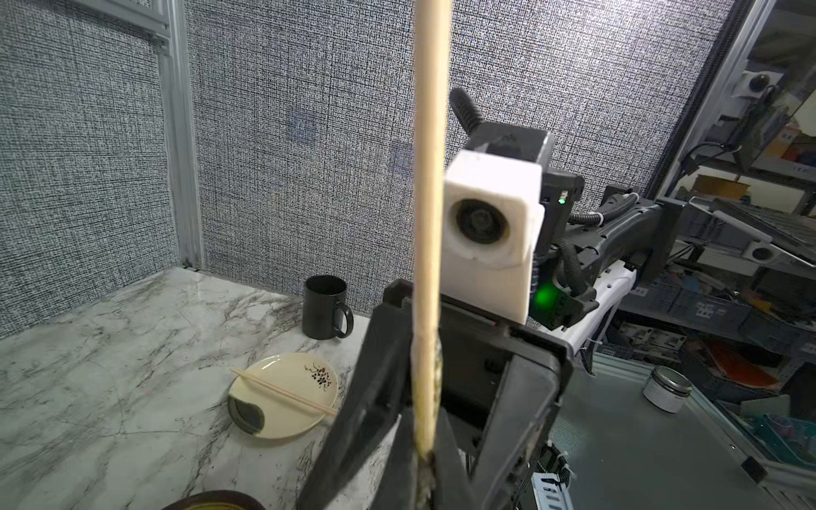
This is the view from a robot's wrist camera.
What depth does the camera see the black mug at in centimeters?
52.6 centimeters
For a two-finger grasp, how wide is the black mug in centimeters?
8.4 centimeters
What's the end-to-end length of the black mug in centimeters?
11.9 centimeters
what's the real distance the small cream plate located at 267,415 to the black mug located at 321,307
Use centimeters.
18.2 centimeters
